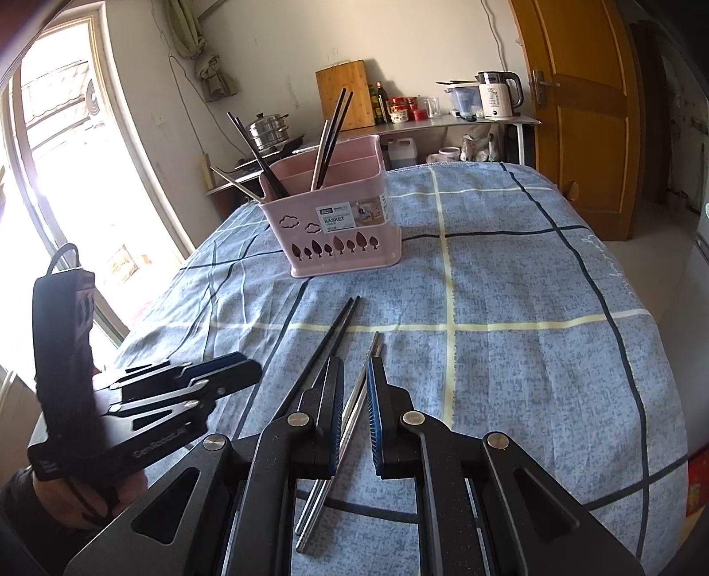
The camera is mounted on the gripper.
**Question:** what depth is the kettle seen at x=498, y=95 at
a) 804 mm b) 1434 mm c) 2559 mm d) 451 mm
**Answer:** a) 804 mm

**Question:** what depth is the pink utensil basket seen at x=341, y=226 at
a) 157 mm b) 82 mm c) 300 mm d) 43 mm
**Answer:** c) 300 mm

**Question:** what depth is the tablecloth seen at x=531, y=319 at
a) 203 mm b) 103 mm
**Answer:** a) 203 mm

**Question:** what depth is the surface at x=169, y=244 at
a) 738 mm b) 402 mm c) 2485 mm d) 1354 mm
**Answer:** d) 1354 mm

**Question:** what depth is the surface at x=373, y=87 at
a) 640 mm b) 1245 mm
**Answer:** b) 1245 mm

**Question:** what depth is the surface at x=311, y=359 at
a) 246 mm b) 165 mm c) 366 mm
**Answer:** a) 246 mm

